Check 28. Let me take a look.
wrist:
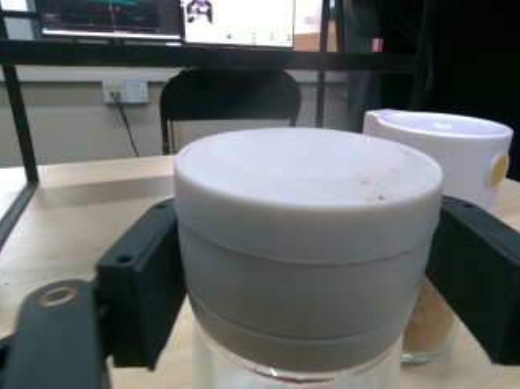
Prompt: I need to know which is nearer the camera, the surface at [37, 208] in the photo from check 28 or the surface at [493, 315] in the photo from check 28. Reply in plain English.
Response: I'd say the surface at [493, 315] in the photo from check 28.

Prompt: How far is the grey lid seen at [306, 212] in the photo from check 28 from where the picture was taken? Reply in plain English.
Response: The grey lid seen at [306, 212] in the photo from check 28 sits about 0.055 metres away.

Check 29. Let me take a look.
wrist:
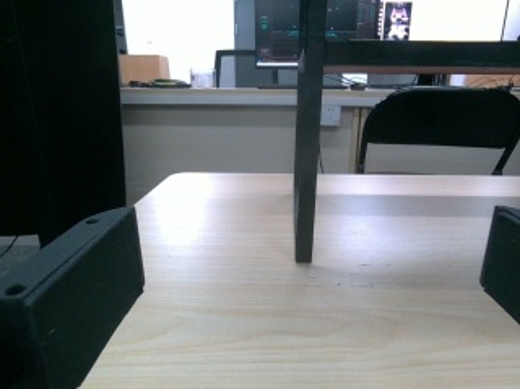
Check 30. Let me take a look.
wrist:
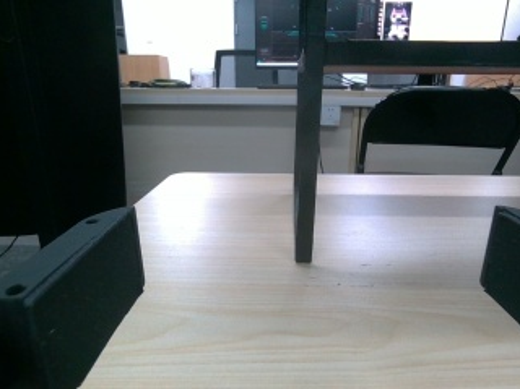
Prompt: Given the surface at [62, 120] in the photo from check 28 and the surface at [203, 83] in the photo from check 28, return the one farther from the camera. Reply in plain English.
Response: The more distant is the surface at [62, 120] in the photo from check 28.

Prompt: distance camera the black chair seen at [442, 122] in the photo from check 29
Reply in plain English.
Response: Roughly 0.934 metres.

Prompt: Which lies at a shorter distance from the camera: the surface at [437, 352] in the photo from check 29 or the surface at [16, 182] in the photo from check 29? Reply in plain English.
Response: Closer: the surface at [437, 352] in the photo from check 29

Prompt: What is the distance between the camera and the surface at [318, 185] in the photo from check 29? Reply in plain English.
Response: 0.452 metres from the camera.

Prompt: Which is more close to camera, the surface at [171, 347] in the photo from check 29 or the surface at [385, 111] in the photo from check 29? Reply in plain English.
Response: The surface at [171, 347] in the photo from check 29 is nearer.

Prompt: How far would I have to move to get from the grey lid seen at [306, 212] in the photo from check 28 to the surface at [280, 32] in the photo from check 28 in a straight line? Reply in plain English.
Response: Close to 1.973 metres.

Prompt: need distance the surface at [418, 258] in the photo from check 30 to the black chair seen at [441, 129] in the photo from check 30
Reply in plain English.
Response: They're about 0.810 metres apart.

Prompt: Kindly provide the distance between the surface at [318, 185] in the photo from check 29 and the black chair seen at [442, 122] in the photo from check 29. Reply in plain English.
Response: Straight line: 0.666 metres.

